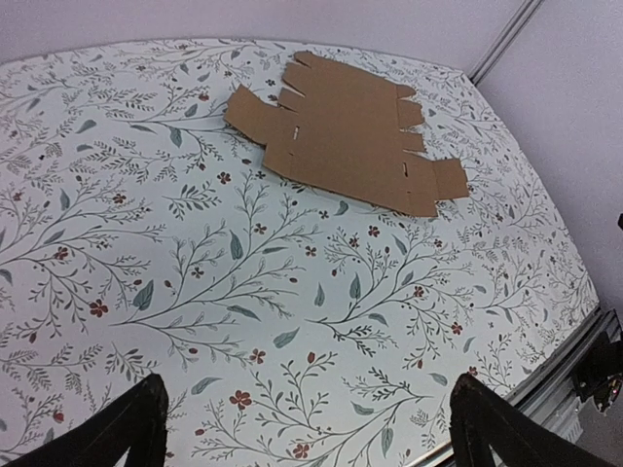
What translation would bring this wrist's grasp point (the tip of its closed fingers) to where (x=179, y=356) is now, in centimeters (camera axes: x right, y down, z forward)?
(-12.1, 6.8, 18.7)

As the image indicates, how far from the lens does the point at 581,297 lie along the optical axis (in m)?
0.516

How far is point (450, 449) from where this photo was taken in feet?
1.009

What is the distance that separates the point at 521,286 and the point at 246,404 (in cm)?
45.4

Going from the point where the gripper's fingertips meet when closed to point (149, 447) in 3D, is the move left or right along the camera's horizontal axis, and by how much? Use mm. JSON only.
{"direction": "left", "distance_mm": 48}

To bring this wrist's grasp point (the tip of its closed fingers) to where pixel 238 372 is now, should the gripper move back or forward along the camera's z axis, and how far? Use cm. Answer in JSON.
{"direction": "forward", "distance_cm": 19.7}

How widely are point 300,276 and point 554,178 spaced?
72.7 cm

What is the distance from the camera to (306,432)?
0.916ft

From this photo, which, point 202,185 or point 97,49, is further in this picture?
point 97,49

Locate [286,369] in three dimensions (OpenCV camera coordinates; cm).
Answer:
(-2.2, 13.8, 30.5)

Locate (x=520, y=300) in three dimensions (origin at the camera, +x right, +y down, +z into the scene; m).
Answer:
(0.338, 0.115, 0.448)

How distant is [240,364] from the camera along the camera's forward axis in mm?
295

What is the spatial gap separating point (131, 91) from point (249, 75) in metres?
0.191

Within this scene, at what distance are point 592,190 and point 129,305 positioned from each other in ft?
2.986

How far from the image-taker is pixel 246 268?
344 millimetres

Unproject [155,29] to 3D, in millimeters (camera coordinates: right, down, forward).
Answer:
(-268, -347, 466)

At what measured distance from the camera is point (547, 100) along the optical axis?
64.8 cm

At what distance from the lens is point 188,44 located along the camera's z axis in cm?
49.7

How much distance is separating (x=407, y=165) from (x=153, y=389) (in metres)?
0.484

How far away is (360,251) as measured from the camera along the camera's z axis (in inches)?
15.68

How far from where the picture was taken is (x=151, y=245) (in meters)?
0.321

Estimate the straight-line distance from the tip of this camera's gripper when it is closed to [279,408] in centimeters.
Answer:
22.8

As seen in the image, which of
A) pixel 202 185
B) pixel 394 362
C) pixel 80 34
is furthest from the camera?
pixel 80 34

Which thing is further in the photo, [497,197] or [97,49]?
[497,197]

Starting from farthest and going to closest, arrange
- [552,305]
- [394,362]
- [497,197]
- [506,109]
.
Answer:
[506,109] → [497,197] → [552,305] → [394,362]

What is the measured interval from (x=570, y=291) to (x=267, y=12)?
0.792 metres

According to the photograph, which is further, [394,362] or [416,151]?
[416,151]
